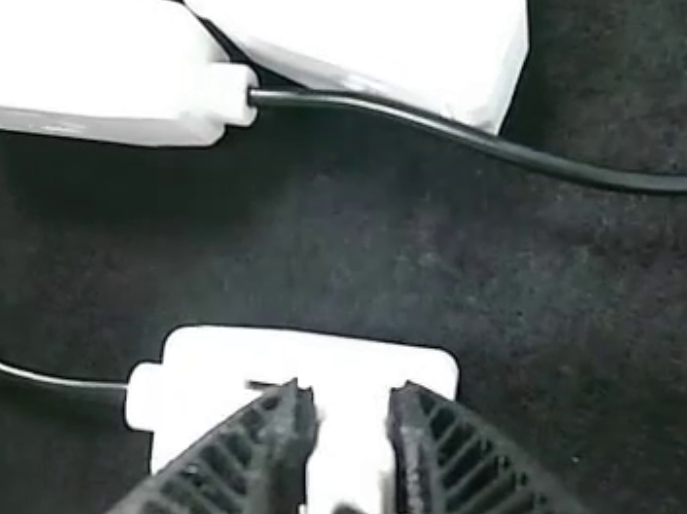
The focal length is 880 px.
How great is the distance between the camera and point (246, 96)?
0.148 meters

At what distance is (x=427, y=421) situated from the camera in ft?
0.397

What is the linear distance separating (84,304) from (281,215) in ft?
0.133

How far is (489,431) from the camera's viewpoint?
0.382 feet

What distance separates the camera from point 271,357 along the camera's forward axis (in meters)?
0.149

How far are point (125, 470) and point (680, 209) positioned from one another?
0.358 feet

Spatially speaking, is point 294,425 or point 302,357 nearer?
point 294,425

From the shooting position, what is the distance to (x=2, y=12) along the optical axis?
142mm

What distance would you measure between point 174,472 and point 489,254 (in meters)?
0.070

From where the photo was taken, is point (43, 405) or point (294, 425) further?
point (43, 405)

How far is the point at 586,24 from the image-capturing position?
152 millimetres

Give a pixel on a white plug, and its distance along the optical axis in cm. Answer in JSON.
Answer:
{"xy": [203, 380], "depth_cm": 15.1}

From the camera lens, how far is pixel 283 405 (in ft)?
0.404

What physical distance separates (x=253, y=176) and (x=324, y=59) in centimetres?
3.2

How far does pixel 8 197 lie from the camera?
17.1cm

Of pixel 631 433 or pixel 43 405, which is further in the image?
pixel 43 405

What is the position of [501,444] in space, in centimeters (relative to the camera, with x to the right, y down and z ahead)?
(2.1, 2.5, 11.4)

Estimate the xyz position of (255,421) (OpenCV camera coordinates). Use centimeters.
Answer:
(-1.2, 2.3, 12.1)
